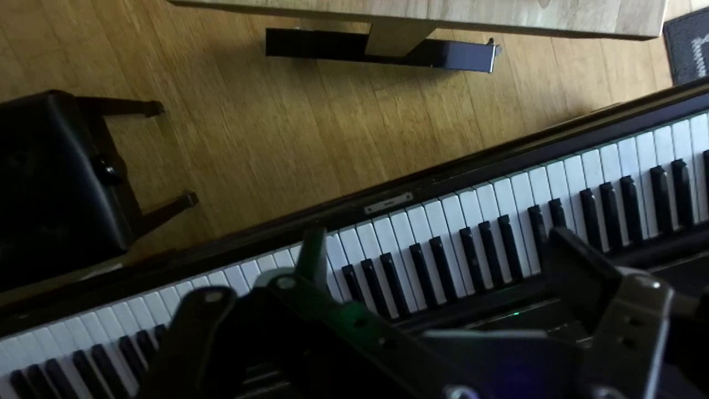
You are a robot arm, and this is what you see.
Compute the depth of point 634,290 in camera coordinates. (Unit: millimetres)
113 mm
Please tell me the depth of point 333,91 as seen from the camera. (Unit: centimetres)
123.2 cm
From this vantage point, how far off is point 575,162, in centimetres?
52.4 cm
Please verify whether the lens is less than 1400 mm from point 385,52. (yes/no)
Yes
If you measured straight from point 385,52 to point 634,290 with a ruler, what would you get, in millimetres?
984 mm
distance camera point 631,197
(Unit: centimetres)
52.9 cm
